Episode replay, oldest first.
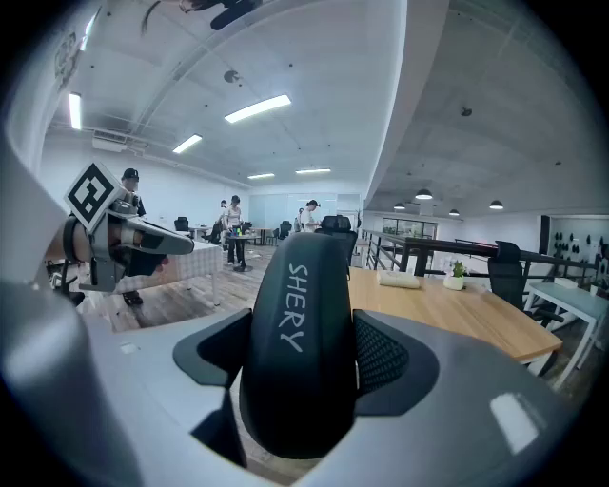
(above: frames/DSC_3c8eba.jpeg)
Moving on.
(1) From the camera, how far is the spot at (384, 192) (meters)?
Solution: 5.99 meters
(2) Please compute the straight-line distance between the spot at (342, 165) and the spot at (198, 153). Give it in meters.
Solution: 5.40 meters
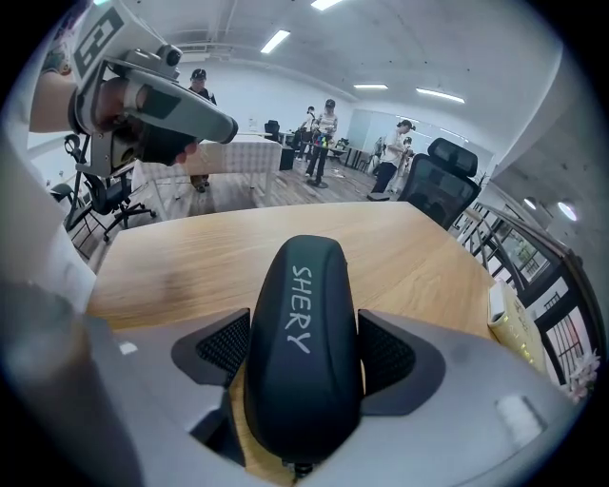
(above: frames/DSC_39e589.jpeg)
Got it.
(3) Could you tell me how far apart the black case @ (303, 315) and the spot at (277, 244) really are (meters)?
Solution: 0.12 meters
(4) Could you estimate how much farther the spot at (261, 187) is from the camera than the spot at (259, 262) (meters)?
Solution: 2.00 meters
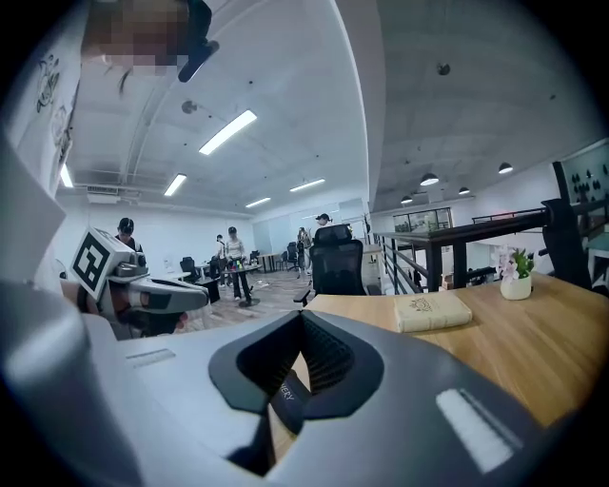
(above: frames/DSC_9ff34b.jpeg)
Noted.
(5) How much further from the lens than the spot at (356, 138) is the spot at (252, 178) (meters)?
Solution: 1.47 meters
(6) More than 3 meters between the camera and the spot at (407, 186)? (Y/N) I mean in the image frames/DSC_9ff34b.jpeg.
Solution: Y
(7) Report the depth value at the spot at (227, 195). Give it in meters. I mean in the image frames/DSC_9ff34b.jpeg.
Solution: 5.58 meters
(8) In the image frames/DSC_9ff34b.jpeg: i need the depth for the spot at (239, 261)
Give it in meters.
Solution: 2.88 meters
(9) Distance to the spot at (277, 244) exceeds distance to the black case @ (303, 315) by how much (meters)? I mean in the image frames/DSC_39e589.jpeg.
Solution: 0.11 meters
